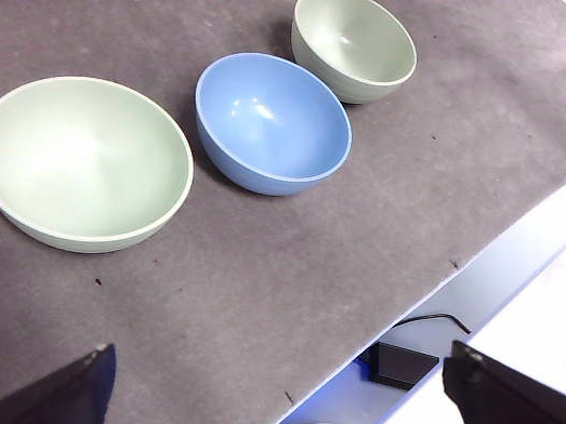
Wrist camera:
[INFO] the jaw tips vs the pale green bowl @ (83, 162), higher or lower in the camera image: lower
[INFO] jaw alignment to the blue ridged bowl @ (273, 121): left by 0.010 m / up by 0.031 m
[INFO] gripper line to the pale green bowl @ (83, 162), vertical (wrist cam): up by 0.008 m
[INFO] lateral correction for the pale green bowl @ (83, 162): left by 0.155 m
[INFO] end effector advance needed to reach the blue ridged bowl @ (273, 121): 0.384 m
